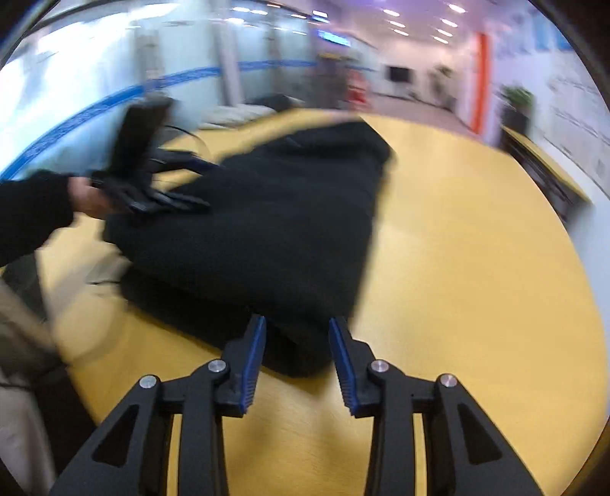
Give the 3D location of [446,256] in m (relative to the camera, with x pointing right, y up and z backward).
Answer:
(0.205, 0.003, -0.276)

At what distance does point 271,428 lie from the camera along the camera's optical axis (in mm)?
160

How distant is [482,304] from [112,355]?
1.533 feet

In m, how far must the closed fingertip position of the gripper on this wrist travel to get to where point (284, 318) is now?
0.036

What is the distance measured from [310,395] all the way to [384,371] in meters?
0.134

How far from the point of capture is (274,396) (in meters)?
0.180

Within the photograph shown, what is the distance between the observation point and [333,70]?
328.7cm

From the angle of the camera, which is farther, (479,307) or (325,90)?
(325,90)

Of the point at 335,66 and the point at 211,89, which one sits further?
the point at 335,66

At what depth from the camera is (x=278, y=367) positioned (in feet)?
0.625

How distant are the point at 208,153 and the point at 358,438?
73.8 cm

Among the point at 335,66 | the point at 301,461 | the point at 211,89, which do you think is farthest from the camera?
the point at 335,66

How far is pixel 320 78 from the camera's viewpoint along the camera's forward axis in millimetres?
3238

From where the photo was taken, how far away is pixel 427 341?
20.1cm

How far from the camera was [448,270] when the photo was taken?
259mm

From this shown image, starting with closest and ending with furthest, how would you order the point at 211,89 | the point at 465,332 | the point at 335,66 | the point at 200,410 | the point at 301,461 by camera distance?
the point at 200,410
the point at 301,461
the point at 465,332
the point at 211,89
the point at 335,66

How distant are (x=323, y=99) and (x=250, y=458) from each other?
4.524 meters

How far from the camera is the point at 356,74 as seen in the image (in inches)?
138.80

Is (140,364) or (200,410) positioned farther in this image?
(140,364)

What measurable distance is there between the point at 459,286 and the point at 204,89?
2.547 meters

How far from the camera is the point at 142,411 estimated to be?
0.049 meters

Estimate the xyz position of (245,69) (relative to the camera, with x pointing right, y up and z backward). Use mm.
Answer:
(-598, 2234, -2081)

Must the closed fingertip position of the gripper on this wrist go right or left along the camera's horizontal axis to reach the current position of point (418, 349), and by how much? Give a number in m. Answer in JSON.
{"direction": "right", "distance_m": 0.118}

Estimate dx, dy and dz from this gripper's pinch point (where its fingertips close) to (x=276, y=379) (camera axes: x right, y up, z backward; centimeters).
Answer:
(-1.9, -7.1, -6.2)

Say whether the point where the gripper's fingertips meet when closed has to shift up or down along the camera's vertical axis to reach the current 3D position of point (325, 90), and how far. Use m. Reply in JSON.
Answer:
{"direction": "up", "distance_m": 3.034}

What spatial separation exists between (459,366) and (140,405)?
0.252 metres

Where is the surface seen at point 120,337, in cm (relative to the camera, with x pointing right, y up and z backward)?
(-23.0, -10.3, -23.3)
